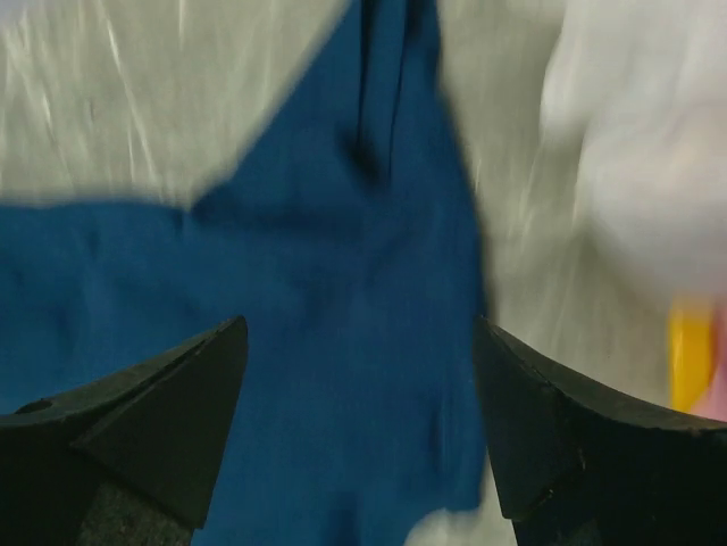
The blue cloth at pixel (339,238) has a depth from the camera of 270 millimetres.
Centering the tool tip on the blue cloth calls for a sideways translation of 16 millimetres to the left.
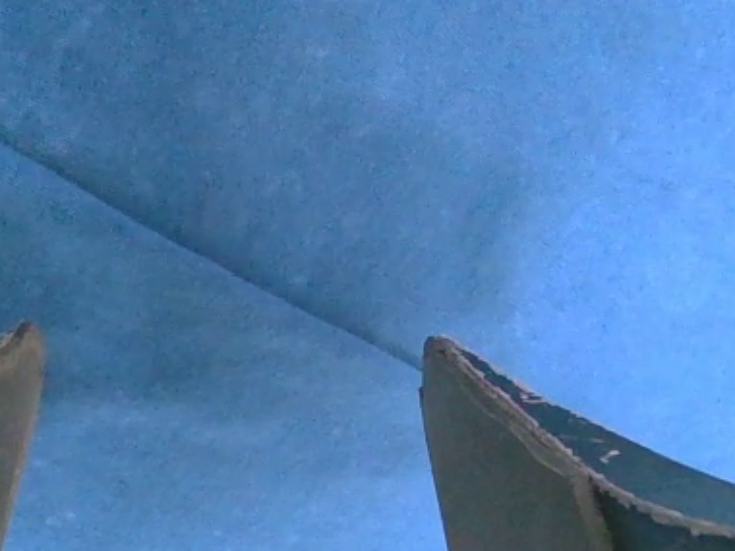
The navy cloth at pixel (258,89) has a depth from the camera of 152 millimetres.
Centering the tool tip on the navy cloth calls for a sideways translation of 5 millimetres to the right.
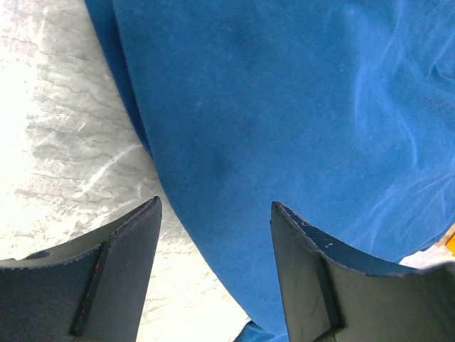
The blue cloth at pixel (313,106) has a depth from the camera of 221 millimetres.
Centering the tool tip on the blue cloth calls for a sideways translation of 74 millimetres to the right.
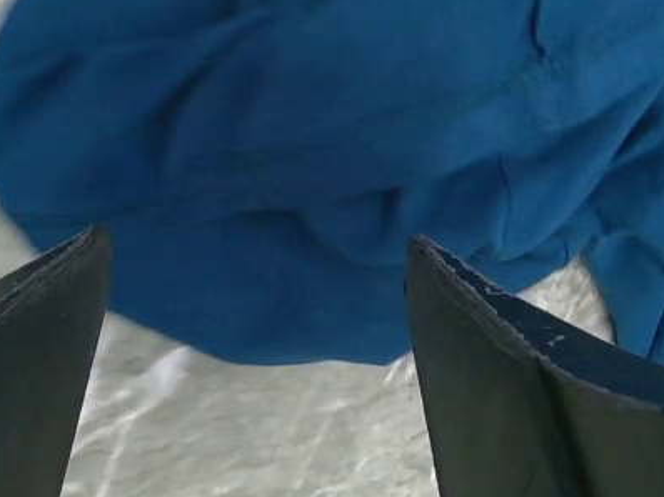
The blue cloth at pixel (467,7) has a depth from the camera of 205 millimetres.
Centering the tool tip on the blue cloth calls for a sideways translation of 63 millimetres to the right.
